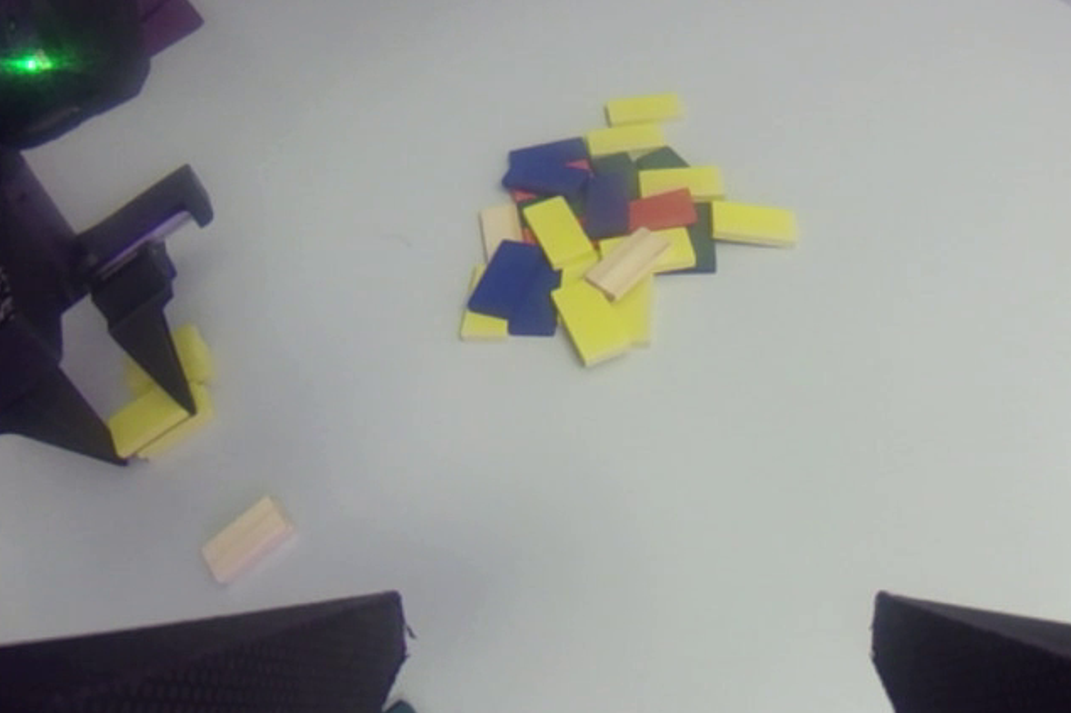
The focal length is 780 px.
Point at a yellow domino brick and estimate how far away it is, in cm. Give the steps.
Position in the image: (764, 227)
Edges: (713, 220), (796, 228)
Size in pixels = √((796 - 713)² + (228 - 220)²) = 83 px
Physical size ≈ 4.1 cm
Depth = focal length · physical size / size in pixels = 780 · 4.1 / 83 = 38.5 cm
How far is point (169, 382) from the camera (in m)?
0.286
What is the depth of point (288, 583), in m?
0.287
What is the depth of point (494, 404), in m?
0.327
